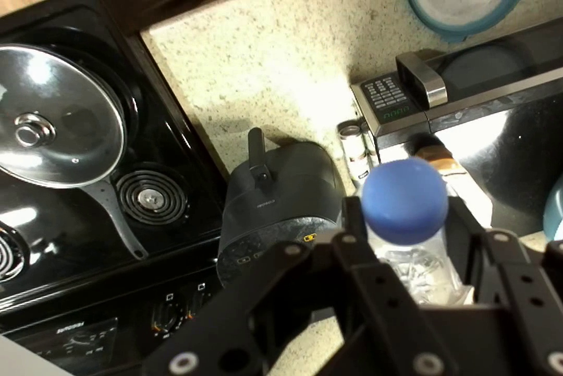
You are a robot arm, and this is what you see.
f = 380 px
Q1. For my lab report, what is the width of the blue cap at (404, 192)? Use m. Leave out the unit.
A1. 0.033

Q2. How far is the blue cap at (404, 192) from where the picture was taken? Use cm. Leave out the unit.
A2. 14.5

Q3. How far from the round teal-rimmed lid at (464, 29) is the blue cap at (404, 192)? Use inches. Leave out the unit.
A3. 30.5

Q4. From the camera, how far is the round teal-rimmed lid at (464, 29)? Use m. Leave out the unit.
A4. 0.800

